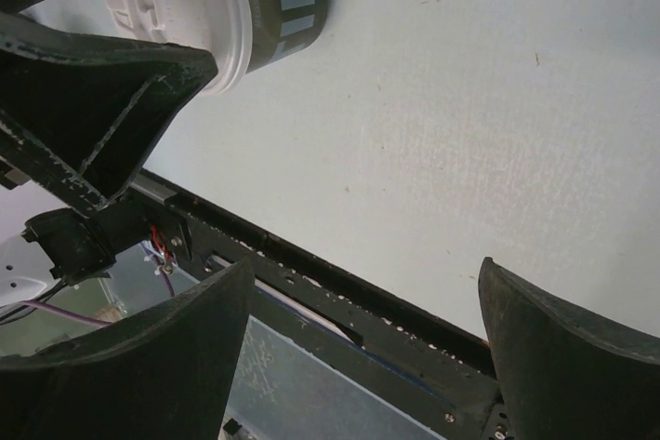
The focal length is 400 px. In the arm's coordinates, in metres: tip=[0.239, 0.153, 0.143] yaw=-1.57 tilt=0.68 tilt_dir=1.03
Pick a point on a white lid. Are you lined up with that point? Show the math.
White lid: pixel (207, 25)
Where the gripper would land if lowered straight down: (490, 154)
Offset right in the picture ≈ -0.111 m
Offset up in the picture ≈ 0.072 m
Picture right, in the arm's axes = (cos(yaw), sin(yaw)) = (cos(-1.57), sin(-1.57)) = (0.001, -1.000)
Picture up, in the arm's axes = (-sin(yaw), cos(yaw)) = (1.000, 0.001)
Move = offset right × picture right + offset up × picture up = -0.111 × (0.001, -1.000) + 0.072 × (1.000, 0.001) = (0.072, 0.111) m
Target = tip + move = (0.239, 0.153) + (0.072, 0.111) = (0.311, 0.264) m
Length of the move = √(0.072² + 0.111²) = 0.132 m
Lined up (within 0.02 m)? 0.132 ≥ 0.02, so no
